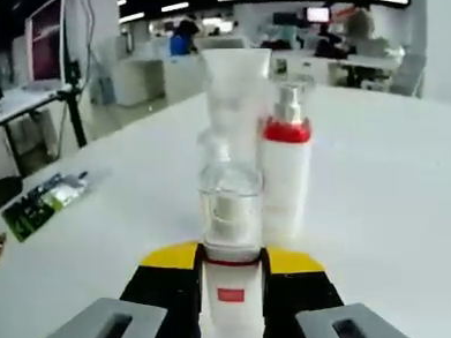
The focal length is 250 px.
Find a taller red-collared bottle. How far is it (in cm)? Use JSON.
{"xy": [284, 154], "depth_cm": 18.5}
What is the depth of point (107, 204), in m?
0.30
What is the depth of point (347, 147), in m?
0.42
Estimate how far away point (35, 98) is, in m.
0.44
